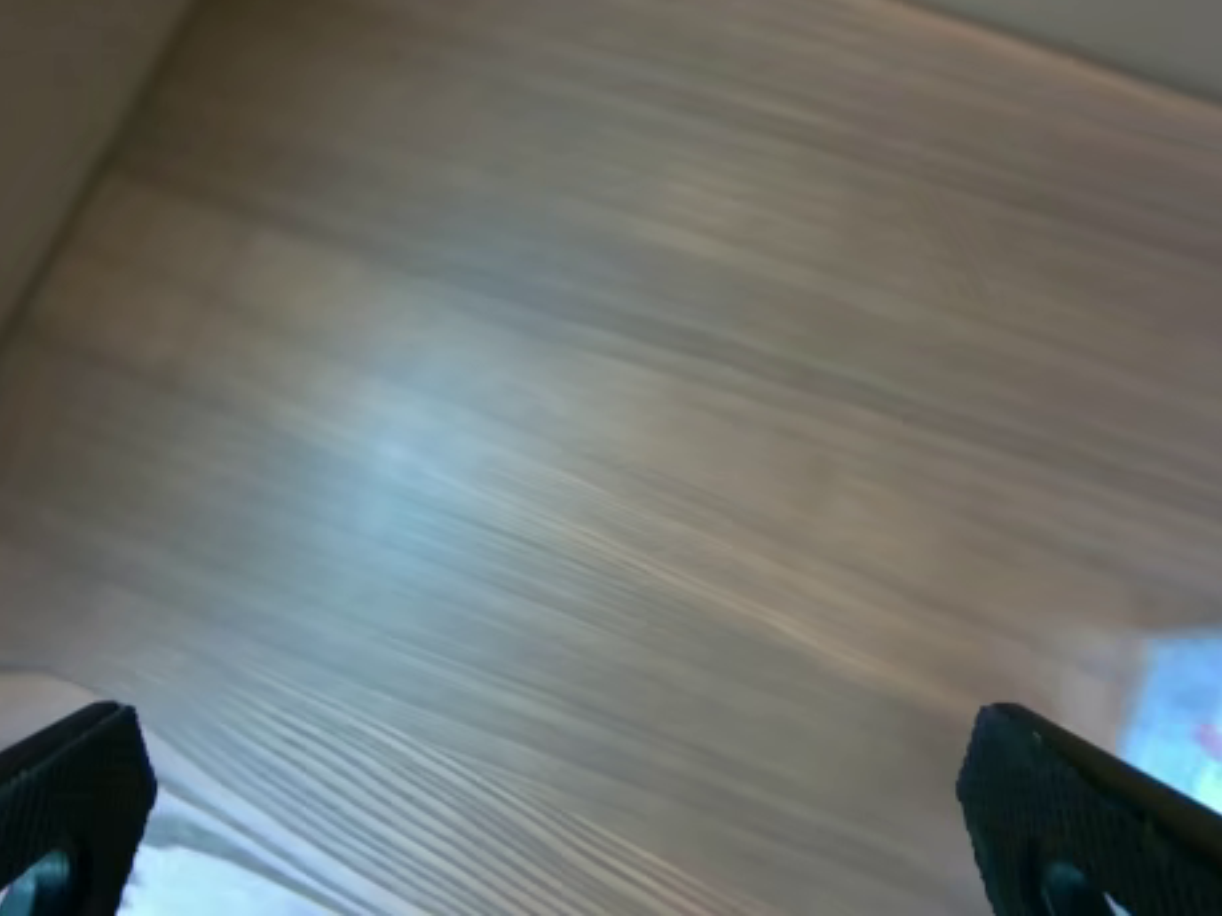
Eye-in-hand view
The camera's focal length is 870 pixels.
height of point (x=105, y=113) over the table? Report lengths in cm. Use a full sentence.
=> Measured up from the table, point (x=105, y=113) is at 1.7 centimeters.
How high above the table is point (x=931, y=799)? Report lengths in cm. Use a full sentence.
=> Point (x=931, y=799) is 0.0 centimeters above the table.
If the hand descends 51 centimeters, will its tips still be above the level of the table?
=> No
